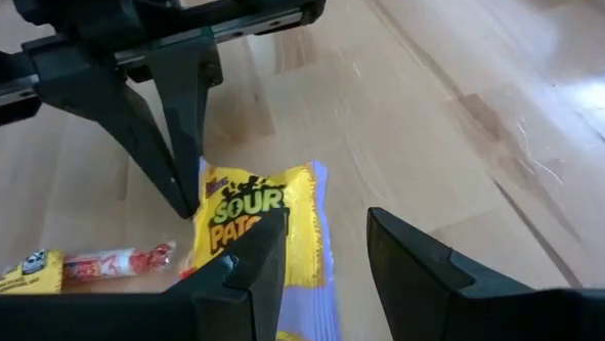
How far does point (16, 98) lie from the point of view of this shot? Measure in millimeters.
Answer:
151 mm.
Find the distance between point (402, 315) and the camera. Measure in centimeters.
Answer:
8.0 cm.
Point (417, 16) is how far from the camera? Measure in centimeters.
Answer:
22.5 cm.
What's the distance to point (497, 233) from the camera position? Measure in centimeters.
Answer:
13.7 cm.
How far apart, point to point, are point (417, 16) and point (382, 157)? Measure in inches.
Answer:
4.7 in.
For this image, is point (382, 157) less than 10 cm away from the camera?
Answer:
Nope.
